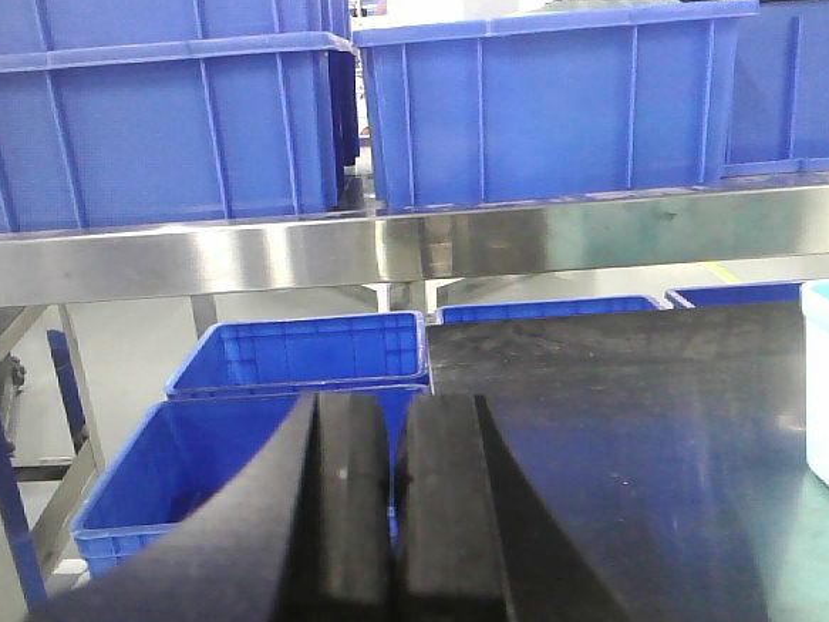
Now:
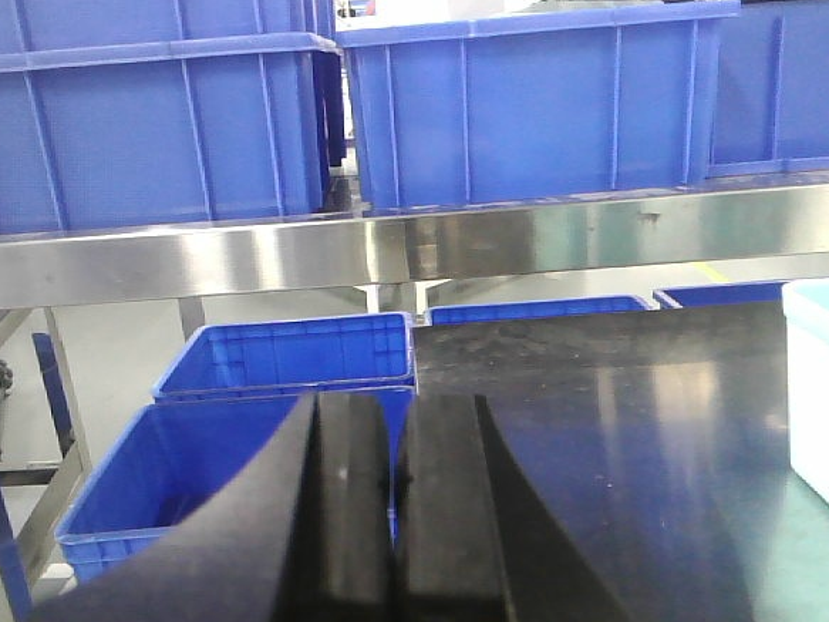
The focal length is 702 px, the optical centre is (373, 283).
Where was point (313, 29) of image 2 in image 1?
[329, 28]
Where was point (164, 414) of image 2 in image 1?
[176, 411]
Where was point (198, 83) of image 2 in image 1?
[215, 82]
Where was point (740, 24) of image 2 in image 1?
[757, 24]
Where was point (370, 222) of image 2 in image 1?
[382, 221]
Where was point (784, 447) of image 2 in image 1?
[800, 447]
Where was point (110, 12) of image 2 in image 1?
[129, 11]
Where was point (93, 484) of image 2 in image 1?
[107, 480]
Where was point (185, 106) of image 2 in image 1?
[202, 104]
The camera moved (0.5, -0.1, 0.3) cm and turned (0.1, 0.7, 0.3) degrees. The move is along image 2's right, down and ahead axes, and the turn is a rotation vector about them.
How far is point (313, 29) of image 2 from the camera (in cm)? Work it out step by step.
Same point in image 1: (329, 28)
Lens distortion: small
Without the rotation = (329, 28) rotated by (-0.1, -0.7, -0.3) degrees = (319, 29)
Parallax in x = 319 − 313 = 6 px, too small to triangulate
Depth ≈ 68.2 cm
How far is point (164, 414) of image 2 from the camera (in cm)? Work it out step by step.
Same point in image 1: (176, 411)
Lens distortion: small
Without the rotation = (176, 411) rotated by (-0.1, -0.7, -0.3) degrees = (167, 414)
Parallax in x = 167 − 164 = 3 px, too small to triangulate
Depth ≈ 103.3 cm
